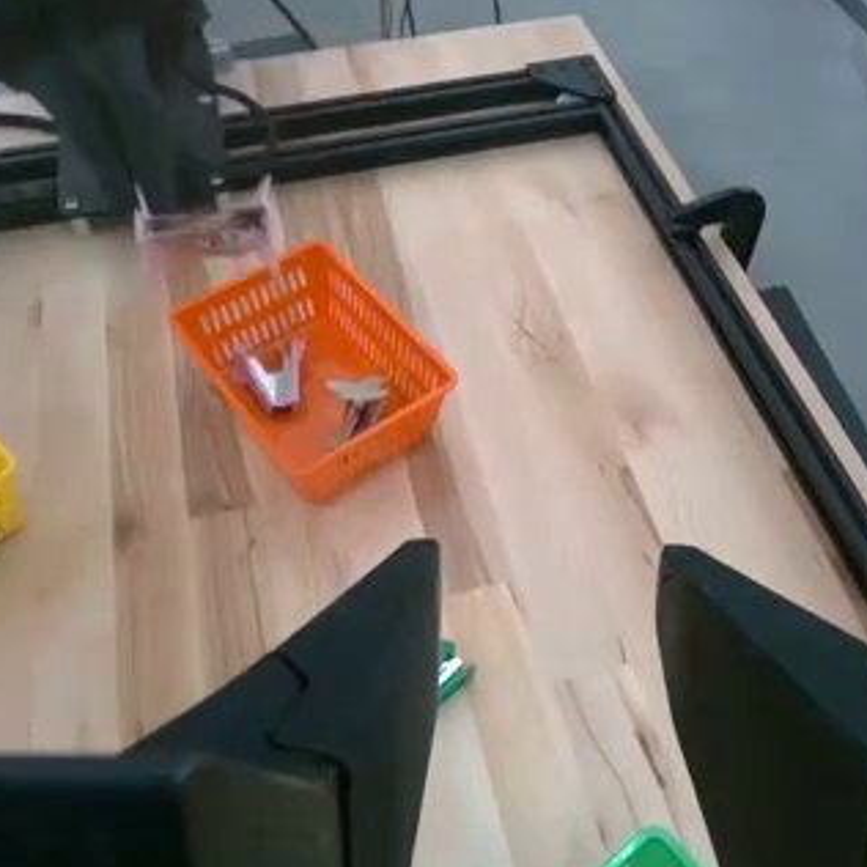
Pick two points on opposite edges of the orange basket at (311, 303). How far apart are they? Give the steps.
Actual span ≈ 11.7 cm
Opposite edges: (243, 418), (388, 306)
Span in the image = √((388 - 243)² + (418 - 306)²) = 183 px
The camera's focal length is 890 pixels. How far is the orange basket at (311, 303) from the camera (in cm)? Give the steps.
Depth = focal length × actual span / span in the image = 890 × 11.7 / 183 = 56.9 cm
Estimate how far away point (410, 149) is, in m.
0.714
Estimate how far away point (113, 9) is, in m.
0.270
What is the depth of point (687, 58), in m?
2.349
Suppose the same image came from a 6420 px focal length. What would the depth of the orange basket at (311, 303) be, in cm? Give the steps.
Depth = focal length × actual span / span in the image = 6420 × 11.7 / 183 = 410.5 cm
